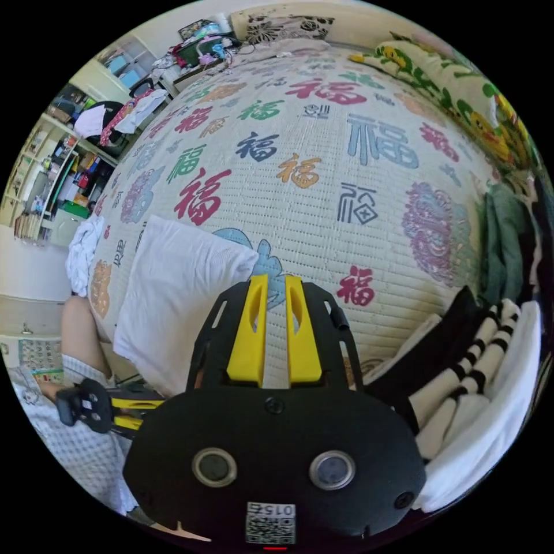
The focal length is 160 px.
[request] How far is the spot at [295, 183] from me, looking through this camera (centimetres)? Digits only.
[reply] 21.7
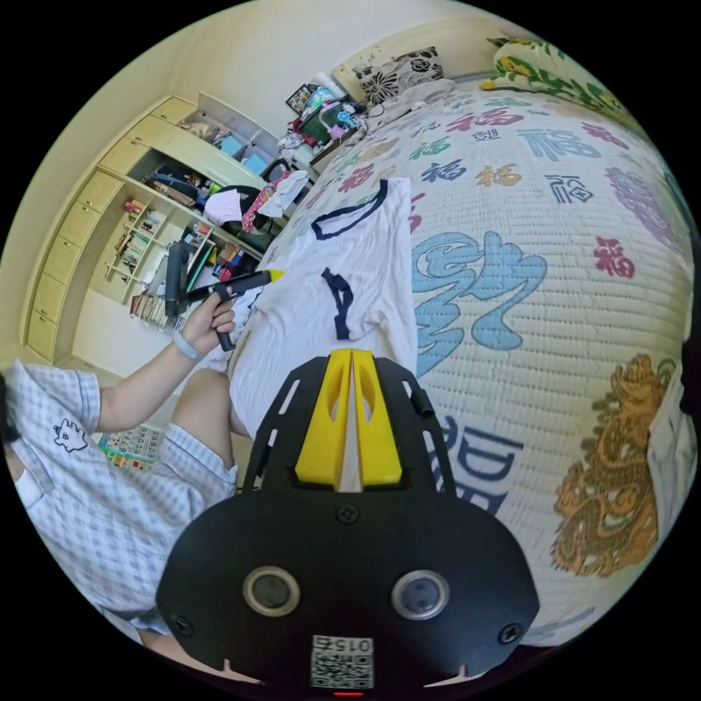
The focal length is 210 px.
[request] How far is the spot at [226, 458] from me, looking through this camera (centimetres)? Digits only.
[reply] 43.4
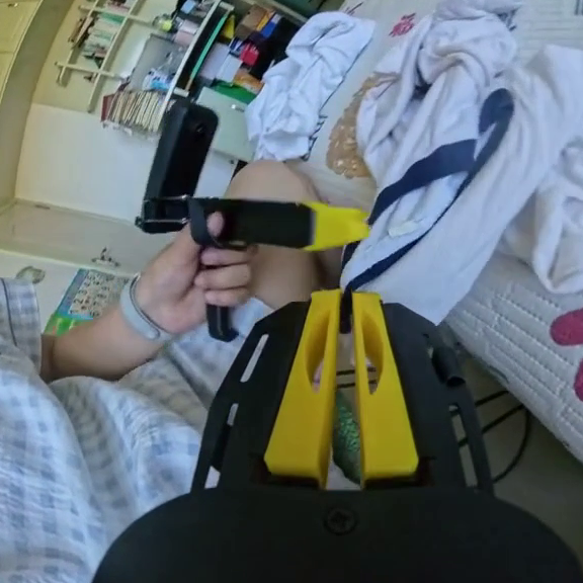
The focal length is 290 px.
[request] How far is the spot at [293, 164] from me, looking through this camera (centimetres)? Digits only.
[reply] 47.1
